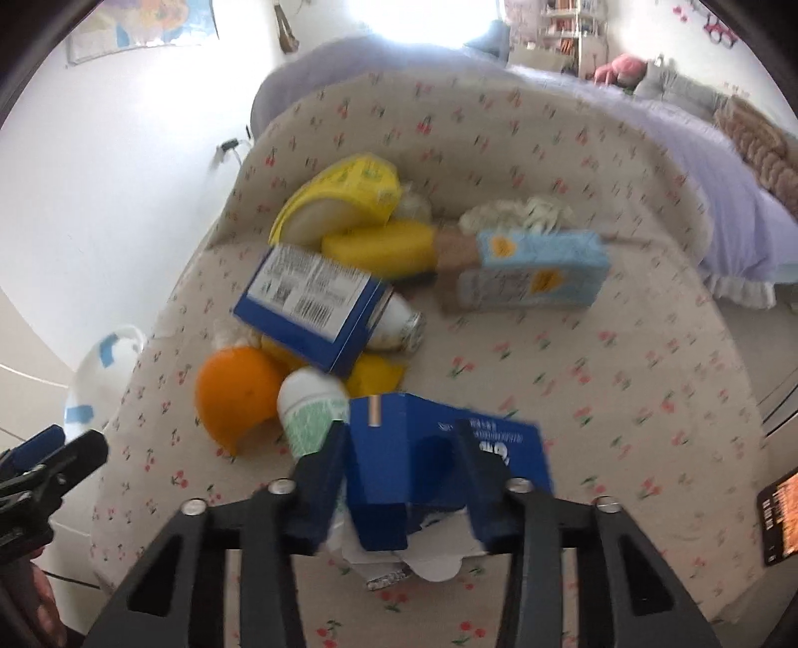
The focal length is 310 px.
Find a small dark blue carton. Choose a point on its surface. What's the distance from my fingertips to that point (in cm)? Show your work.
Where the fingertips would meet: at (403, 435), depth ≈ 12.9 cm
Small dark blue carton: at (319, 307), depth ≈ 16.3 cm
Forward = object depth - fingertip depth = 16.3 - 12.9 = 3.4 cm
Right of the fingertips ≈ -4.5 cm
Down from the fingertips ≈ -6.0 cm
Total distance = √(forward² + right² + down²) = √(3.4² + (-4.5)² + (-6.0)²) = 8.2 cm
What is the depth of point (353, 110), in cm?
20.6
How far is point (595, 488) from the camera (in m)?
0.13
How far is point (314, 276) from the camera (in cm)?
17.0
